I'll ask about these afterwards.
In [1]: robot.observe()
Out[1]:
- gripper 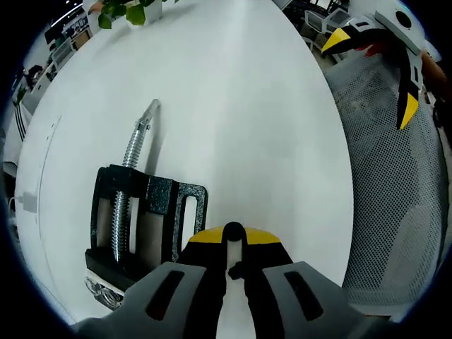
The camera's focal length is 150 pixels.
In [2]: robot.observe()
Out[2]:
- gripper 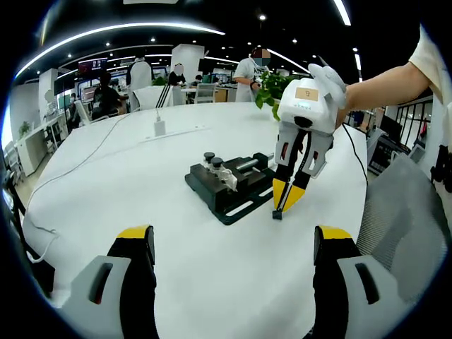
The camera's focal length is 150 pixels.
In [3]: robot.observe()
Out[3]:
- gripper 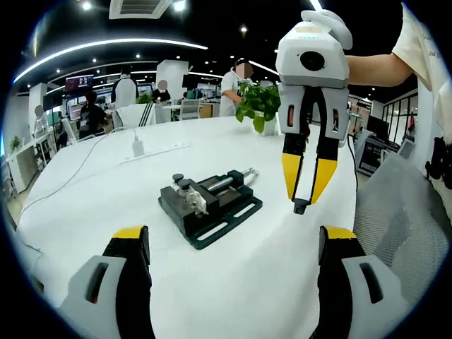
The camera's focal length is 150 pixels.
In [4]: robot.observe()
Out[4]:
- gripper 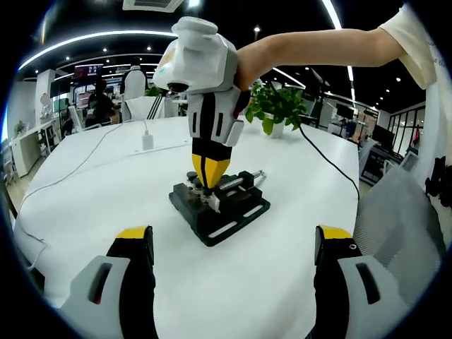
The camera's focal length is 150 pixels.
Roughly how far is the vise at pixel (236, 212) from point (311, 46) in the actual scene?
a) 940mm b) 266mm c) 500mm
b)
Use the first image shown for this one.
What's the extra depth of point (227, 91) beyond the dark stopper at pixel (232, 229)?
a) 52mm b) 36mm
a)
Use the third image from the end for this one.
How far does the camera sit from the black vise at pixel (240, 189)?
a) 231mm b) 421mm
a)
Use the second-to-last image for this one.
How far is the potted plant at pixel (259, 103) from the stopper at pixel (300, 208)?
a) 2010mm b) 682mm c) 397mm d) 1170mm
b)
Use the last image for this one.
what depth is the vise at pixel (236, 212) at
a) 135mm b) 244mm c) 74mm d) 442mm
b)
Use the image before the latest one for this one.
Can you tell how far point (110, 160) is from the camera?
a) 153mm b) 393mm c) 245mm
b)
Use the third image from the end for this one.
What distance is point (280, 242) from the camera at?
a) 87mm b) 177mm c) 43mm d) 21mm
b)
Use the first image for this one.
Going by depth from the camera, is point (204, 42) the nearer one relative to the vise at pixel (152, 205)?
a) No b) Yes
a)
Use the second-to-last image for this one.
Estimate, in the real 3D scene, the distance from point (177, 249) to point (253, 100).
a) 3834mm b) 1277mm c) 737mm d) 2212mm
c)
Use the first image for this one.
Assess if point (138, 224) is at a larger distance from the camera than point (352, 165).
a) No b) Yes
a)
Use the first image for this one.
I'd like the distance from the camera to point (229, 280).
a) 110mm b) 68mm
a)
